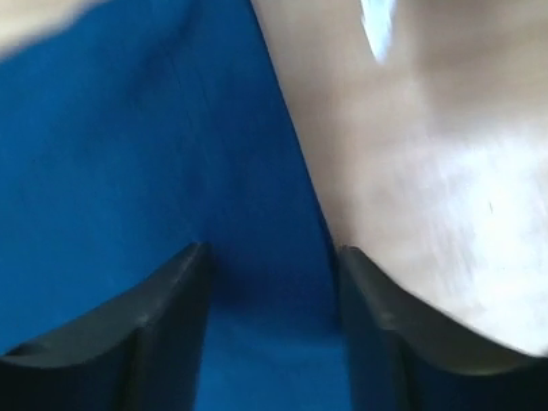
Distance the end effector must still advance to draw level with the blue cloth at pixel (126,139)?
roughly 2.2 cm
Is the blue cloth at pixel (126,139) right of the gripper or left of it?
left
